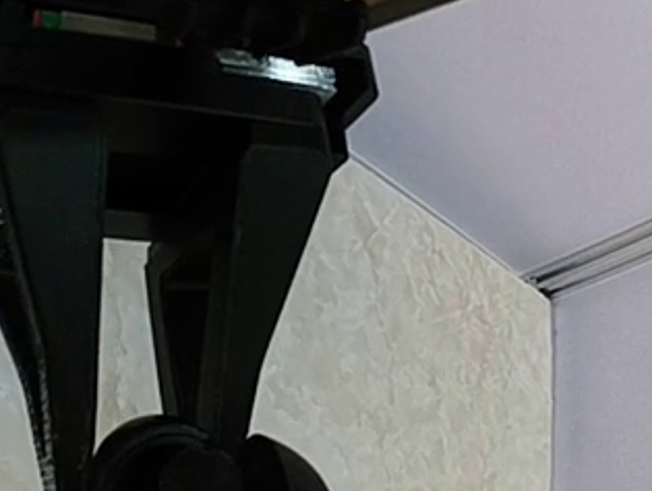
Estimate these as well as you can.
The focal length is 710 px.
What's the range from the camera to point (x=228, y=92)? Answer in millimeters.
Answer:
133
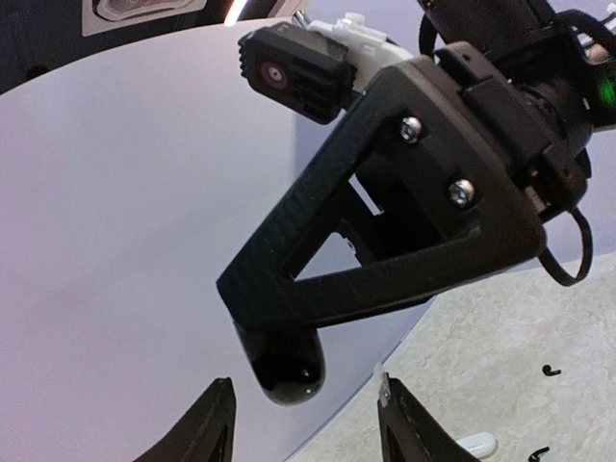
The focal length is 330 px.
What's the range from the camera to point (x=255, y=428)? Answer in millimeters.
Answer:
554
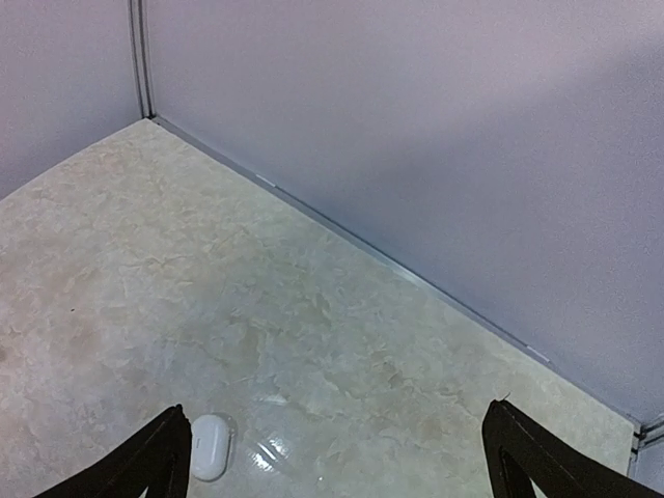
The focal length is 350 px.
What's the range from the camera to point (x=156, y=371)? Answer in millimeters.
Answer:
344
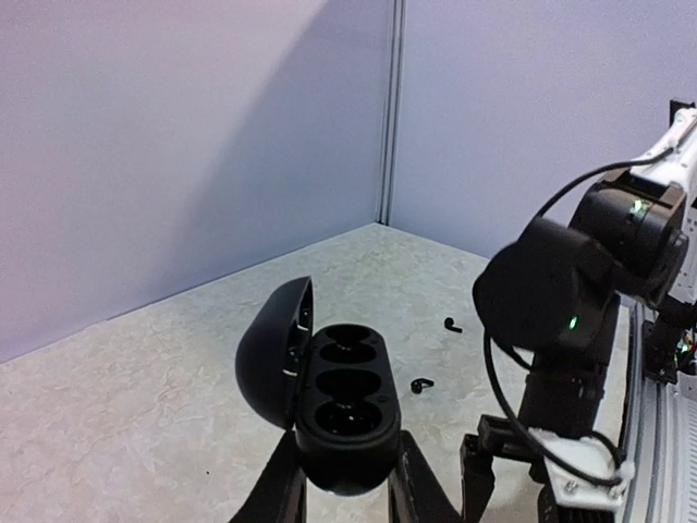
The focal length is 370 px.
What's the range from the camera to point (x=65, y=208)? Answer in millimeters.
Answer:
443
